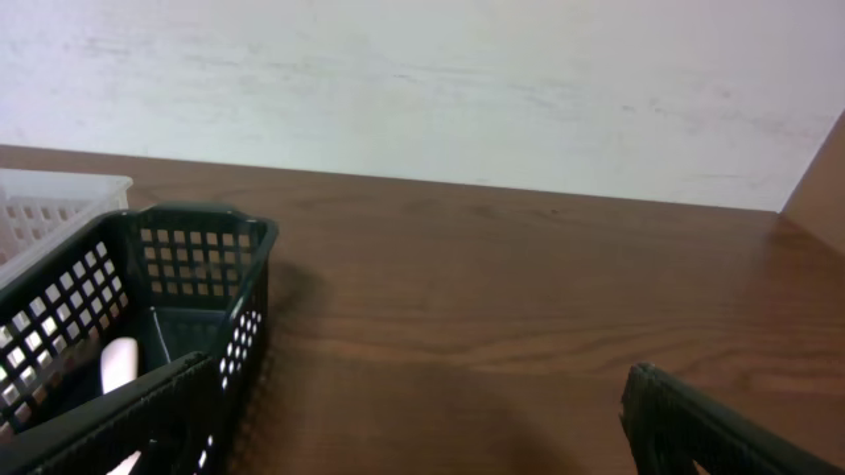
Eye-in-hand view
**how much further does the gripper need to advance to be level with the basket at pixel (153, 277)
A. 1024mm
B. 467mm
C. 213mm
D. 97mm**
C.

**To get my fingers lined up with the basket at pixel (153, 277), which way and how far do I move sideways?
A. 207mm to the right
B. 207mm to the left**
B.

